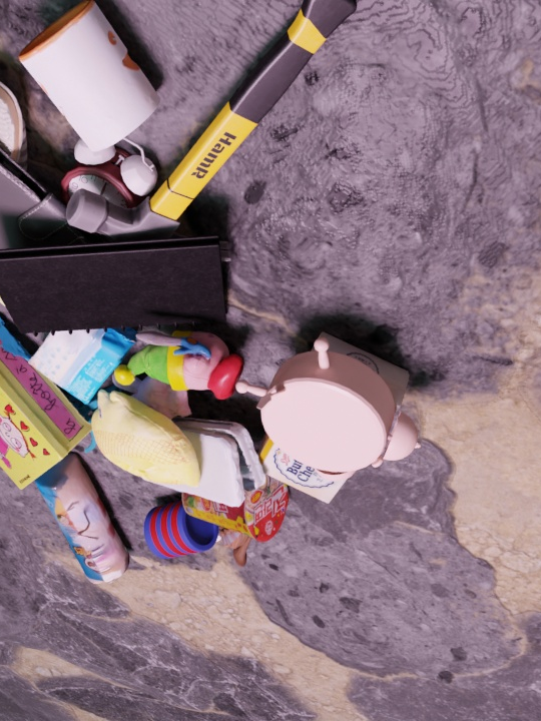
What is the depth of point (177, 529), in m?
1.26
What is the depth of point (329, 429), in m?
1.01
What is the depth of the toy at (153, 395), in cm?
112.7
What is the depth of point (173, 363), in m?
0.97
